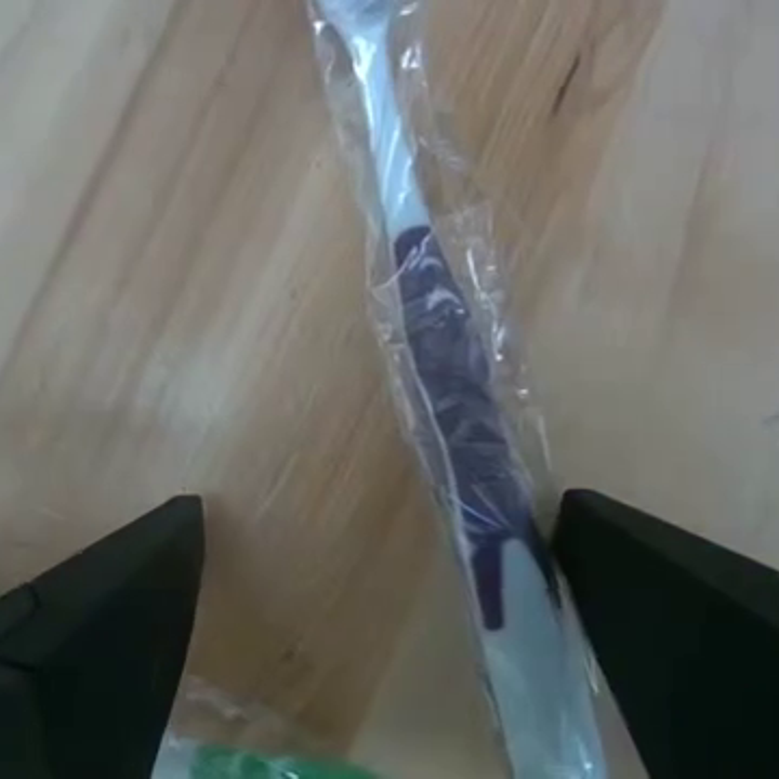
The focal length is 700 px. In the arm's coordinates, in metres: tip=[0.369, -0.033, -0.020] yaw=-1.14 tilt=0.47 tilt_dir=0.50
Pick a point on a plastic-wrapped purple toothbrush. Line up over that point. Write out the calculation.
Plastic-wrapped purple toothbrush: pixel (453, 390)
Going straight down, the gripper lands at: (393, 518)
Error right in the picture ≈ 0.008 m
Error up in the picture ≈ 0.018 m
Picture right, in the arm's axes = (cos(yaw), sin(yaw)) = (cos(-1.14), sin(-1.14)) = (0.418, -0.909)
Picture up, in the arm's axes = (-sin(yaw), cos(yaw)) = (0.909, 0.418)
Move = error right × picture right + error up × picture up = 0.008 × (0.418, -0.909) + 0.018 × (0.909, 0.418) = (0.020, 0.000) m
Target = tip + move = (0.369, -0.033) + (0.020, 0.000) = (0.389, -0.033) m
Distance to move = √(0.020² + 0.000²) = 0.02000 m
Lined up to begin with (within 0.02 m)? 0.02000 ≥ 0.02, so no
